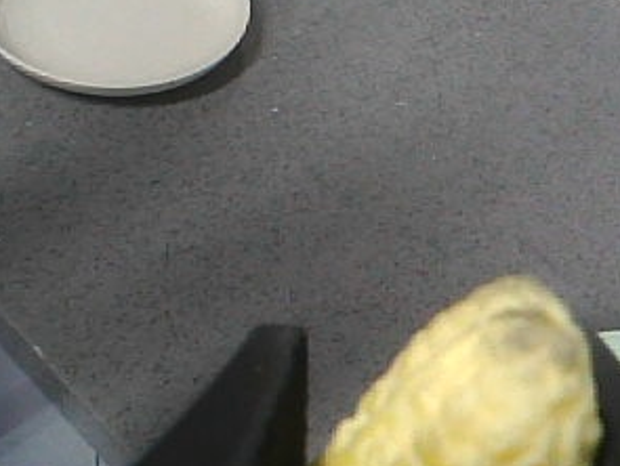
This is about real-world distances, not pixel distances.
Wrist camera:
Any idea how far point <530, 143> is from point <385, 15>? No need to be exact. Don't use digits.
Seventeen centimetres
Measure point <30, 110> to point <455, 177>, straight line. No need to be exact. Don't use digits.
Thirty centimetres
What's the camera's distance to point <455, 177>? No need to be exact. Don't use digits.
Seventy-four centimetres
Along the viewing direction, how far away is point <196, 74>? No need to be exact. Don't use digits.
Seventy-four centimetres
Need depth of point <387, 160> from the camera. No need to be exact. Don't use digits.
Seventy-four centimetres
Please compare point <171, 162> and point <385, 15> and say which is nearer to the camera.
Point <171, 162>
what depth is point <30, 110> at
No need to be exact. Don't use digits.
Seventy-three centimetres
